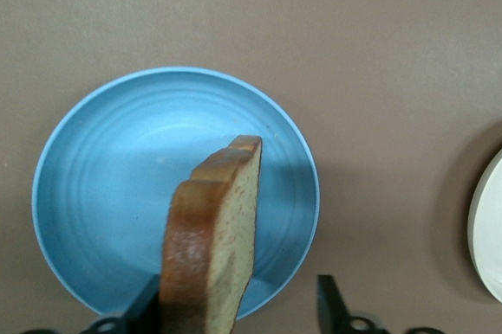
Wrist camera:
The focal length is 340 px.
<question>How far to the side of the end effector does the upright brown wholemeal bread slice located at [211, 253] lie? Measure in cm. Number only. Positive means right.</question>
<answer>-0.7</answer>
<question>What would it take, sideways and vertically, for the arm to point at the round mid-blue plate located at [89, 201]? Measure in cm. Number only. Positive means right and down.</question>
<answer>[-11.7, -2.6]</answer>
<question>Given the gripper's current pointing direction, how far ahead of the fingertips is the round mid-blue plate located at [89, 201]? Measure in cm. Number only.</question>
<answer>8.2</answer>
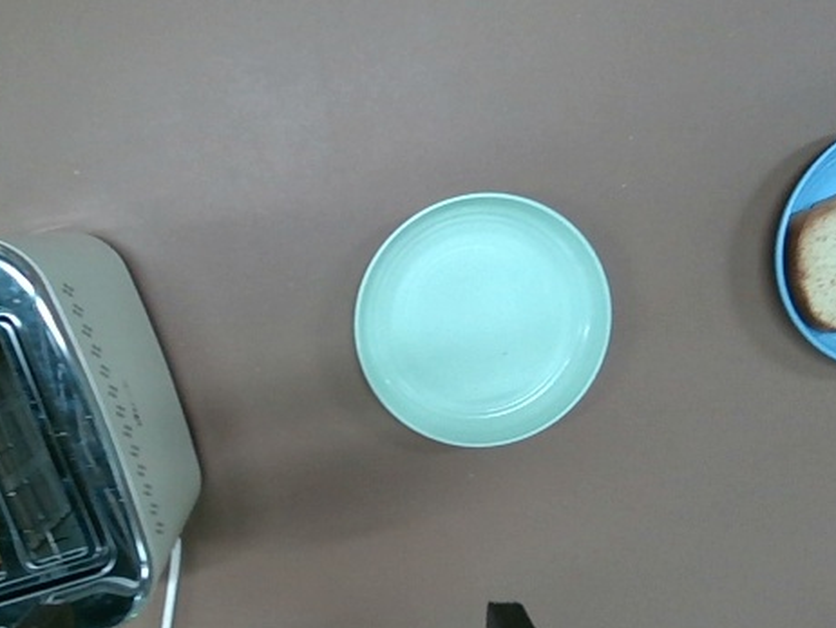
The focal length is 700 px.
<question>How far to the side of the end effector does the pale green plate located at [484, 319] lie? Measure in cm. Number only. Count right as positive.</question>
<answer>13.5</answer>
<question>Given the gripper's current pointing direction, how far ahead of the fingertips is the steel toaster? Measure in cm. Number only.</question>
<answer>26.4</answer>
